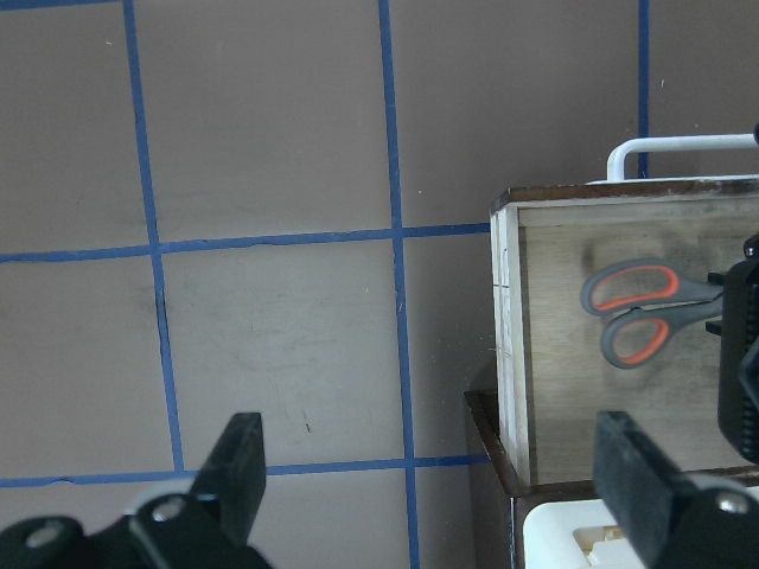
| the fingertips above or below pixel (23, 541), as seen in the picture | above |
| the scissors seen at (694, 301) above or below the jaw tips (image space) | above |
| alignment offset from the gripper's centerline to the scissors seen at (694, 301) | right: 22 cm and down: 3 cm |
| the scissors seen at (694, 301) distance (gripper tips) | 35 cm |
